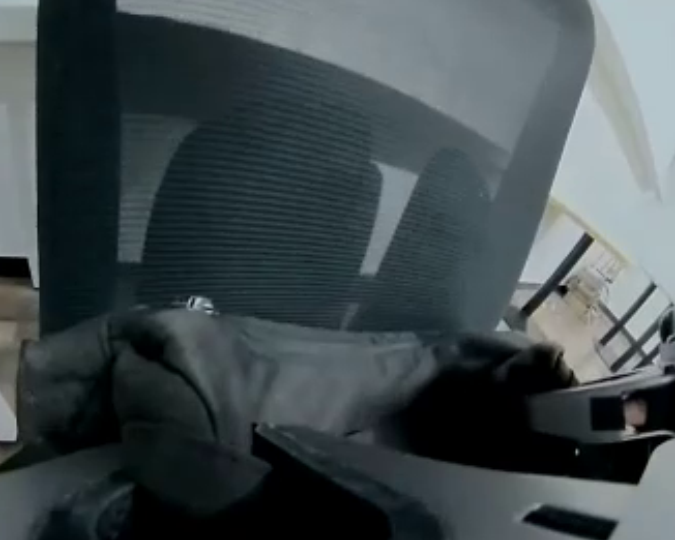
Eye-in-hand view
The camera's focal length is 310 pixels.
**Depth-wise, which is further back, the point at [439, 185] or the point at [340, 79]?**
It would be the point at [439, 185].

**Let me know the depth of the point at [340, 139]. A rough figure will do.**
The camera is 18 centimetres from the point at [340, 139].

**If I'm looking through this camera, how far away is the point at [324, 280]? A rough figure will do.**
It's roughly 22 centimetres from the lens.

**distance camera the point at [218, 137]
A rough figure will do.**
Around 15 centimetres.

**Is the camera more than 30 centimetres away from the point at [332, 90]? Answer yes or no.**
no

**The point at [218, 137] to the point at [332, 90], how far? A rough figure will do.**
Straight line: 7 centimetres.

